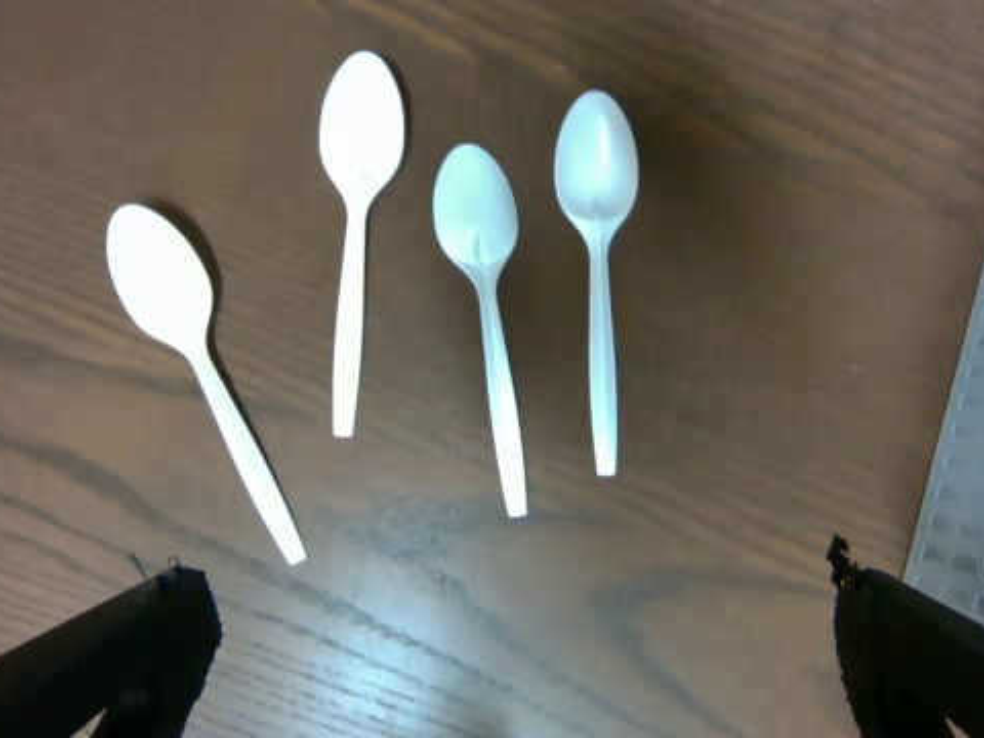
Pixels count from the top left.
Measured from the fingertips, the white plastic utensil @ (474,206) is 22.9cm away.
The forward distance from the fingertips along the tool axis to the spoon @ (158,275) is 20.3cm.
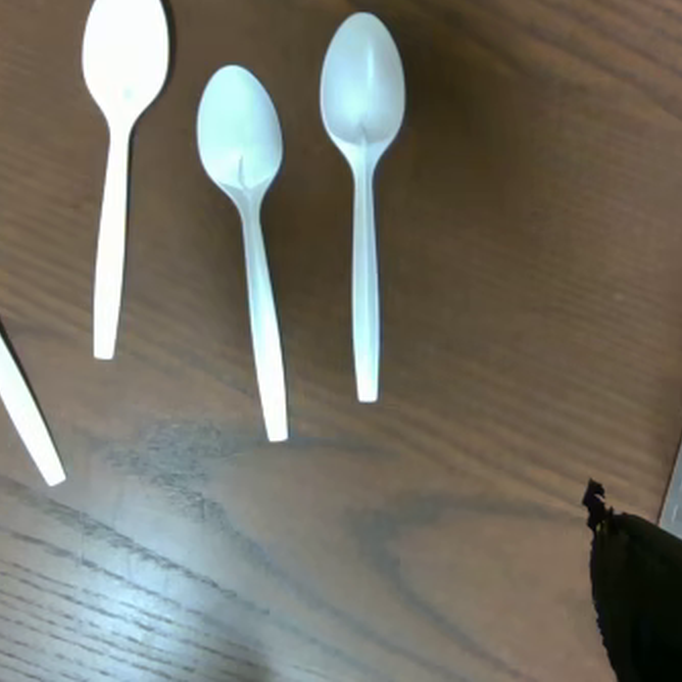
Measured from the fingertips, the white plastic utensil @ (127,35) is 25.8cm away.
The forward distance from the fingertips along the tool axis to the spoon @ (362,80) is 23.5cm.
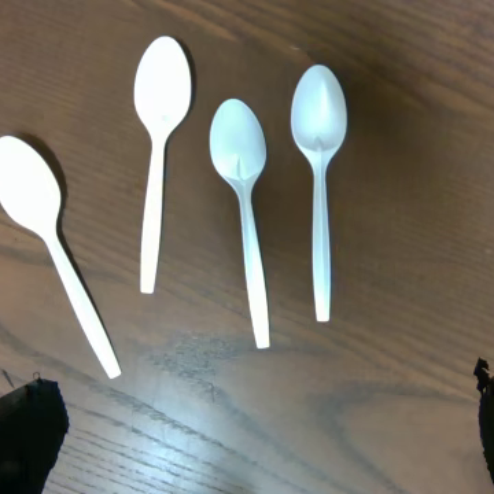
Measured from the fingertips, the white plastic utensil @ (163,88) is 25.5cm away.
The forward distance from the fingertips along the tool axis to the spoon @ (24,180) is 20.4cm.
